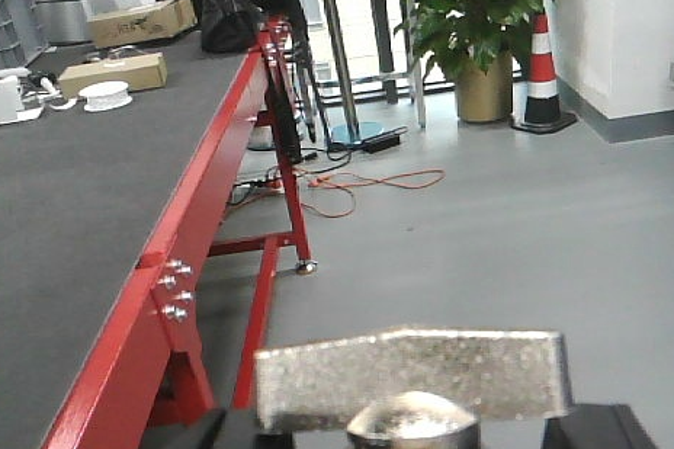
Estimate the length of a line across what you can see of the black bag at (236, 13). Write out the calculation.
True size ≈ 17.0 cm
Edges: (200, 9), (262, 17)
Apparent size = √((262 - 200)² + (17 - 9)²) = 63 px
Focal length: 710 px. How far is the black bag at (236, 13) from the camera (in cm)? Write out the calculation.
Depth = focal length · true size / apparent size = 710 · 17.0 / 63 = 191.6 cm
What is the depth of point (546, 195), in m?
2.696
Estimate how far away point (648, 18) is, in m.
2.836
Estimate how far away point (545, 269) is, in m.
2.240
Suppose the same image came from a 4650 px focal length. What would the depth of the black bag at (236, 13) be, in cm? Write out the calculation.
Depth = focal length · true size / apparent size = 4650 · 17.0 / 63 = 1254.8 cm
